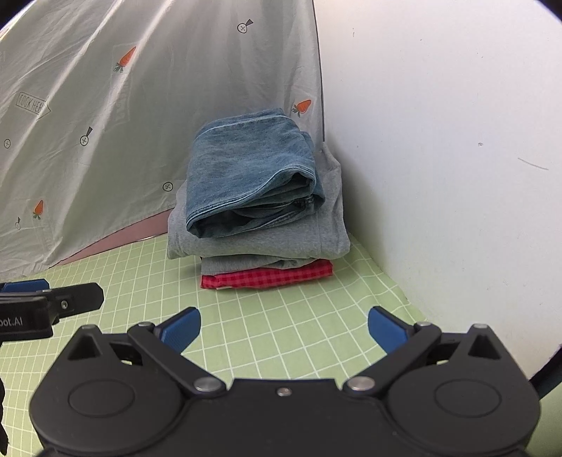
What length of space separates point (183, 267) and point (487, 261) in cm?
57.4

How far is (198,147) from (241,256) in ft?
0.76

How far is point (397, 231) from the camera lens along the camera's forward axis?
425 mm

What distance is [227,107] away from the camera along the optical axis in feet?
1.93

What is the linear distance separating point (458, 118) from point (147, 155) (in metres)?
0.68

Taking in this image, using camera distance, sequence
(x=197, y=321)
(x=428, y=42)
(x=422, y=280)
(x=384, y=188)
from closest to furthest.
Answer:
(x=197, y=321)
(x=428, y=42)
(x=422, y=280)
(x=384, y=188)

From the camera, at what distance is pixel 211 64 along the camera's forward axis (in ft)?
1.66

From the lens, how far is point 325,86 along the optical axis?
0.53 meters

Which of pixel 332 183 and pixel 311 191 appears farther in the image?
pixel 332 183

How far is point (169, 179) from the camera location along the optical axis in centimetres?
66.0

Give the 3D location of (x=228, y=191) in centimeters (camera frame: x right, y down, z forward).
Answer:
(-9.4, -8.4, 40.7)

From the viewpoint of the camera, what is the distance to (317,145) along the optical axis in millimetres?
617

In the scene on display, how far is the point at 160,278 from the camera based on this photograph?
54.0 cm

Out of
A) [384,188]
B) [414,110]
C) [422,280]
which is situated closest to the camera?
[414,110]

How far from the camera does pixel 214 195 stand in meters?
0.40

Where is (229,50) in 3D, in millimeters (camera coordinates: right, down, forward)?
(-139, -468, 499)

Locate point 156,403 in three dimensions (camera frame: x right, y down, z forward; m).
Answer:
(-0.029, 0.035, 0.045)

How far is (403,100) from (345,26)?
221 mm

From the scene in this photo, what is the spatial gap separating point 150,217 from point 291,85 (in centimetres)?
52.7

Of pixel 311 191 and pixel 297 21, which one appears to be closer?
pixel 311 191

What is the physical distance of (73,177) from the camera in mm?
520

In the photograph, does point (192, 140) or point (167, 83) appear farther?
point (192, 140)

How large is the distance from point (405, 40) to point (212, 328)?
542 millimetres
